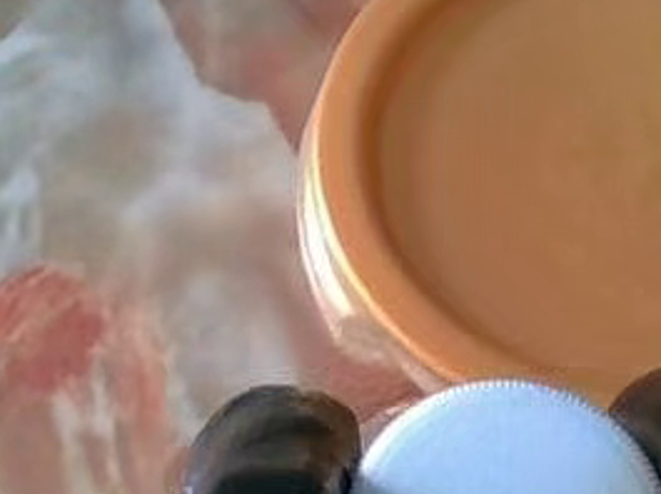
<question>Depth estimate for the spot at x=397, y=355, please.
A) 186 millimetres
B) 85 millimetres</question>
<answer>A)</answer>
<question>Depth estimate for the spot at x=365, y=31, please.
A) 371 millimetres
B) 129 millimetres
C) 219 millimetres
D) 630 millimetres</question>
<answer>C)</answer>
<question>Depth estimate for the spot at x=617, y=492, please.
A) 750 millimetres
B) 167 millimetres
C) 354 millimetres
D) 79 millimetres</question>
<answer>D)</answer>
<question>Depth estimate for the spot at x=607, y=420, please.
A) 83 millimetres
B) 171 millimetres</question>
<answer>A)</answer>
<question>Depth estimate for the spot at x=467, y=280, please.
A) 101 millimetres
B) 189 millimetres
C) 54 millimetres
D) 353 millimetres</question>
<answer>B)</answer>
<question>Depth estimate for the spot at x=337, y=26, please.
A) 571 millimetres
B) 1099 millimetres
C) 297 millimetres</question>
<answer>C)</answer>
